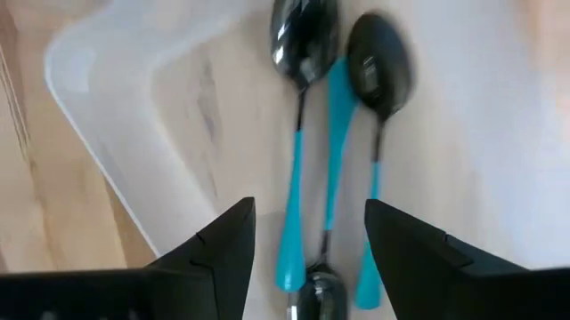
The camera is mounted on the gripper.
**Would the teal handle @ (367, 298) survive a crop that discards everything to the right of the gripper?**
No

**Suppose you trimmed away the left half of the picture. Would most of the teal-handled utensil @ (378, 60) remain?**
Yes

